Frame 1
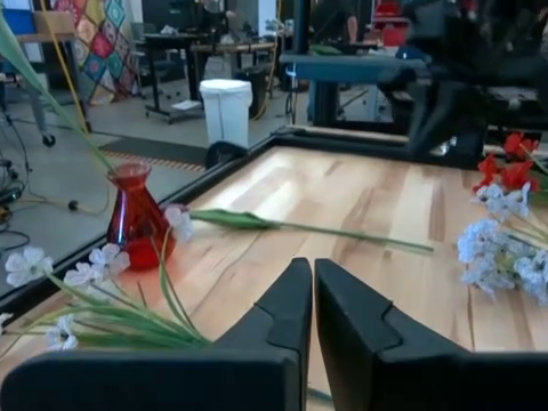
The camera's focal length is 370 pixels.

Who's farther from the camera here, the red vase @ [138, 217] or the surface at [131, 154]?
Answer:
The surface at [131, 154] is the more distant one.
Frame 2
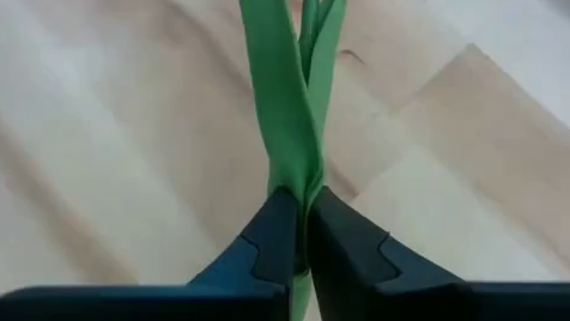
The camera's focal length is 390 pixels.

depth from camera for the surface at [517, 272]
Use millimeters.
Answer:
Looks like 147 mm.
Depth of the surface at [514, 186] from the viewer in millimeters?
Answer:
Maybe 148 mm.
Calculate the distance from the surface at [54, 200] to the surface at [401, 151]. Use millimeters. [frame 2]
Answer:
Roughly 152 mm.
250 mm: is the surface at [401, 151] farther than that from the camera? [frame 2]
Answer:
nope
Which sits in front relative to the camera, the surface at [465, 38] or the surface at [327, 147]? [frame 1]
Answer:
The surface at [465, 38] is the nearer one.
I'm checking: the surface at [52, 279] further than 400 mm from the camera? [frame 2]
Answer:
nope
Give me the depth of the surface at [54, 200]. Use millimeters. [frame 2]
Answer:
172 mm or so.
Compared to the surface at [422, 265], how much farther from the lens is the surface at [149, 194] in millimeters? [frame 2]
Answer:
Something like 101 mm.
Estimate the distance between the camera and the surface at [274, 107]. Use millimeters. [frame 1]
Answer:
It's roughly 5061 mm from the lens.
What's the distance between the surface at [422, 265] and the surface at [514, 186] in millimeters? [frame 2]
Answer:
Around 104 mm, point to point.
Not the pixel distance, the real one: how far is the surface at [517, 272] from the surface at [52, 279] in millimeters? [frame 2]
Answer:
190 mm or so.
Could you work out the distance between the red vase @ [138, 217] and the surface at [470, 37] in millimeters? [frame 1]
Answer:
352 mm or so.
